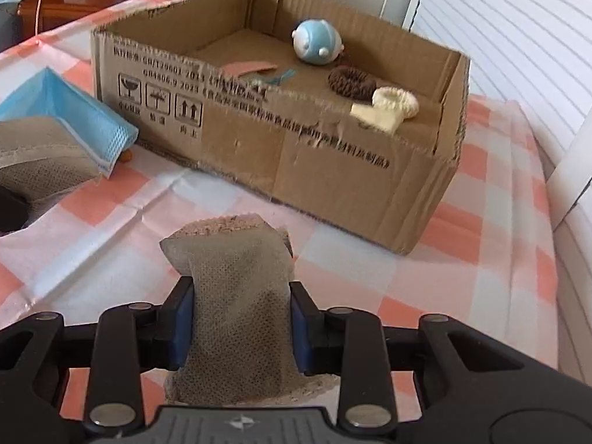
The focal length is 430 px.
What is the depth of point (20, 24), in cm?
72.2
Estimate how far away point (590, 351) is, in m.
0.27
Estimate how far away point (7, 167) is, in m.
0.16
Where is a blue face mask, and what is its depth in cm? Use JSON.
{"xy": [103, 133], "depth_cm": 28.4}
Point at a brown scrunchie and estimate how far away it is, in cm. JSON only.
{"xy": [351, 83], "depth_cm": 38.3}
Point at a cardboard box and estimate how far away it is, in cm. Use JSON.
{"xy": [290, 140], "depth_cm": 25.2}
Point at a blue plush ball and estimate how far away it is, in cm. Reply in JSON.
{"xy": [315, 41], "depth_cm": 40.7}
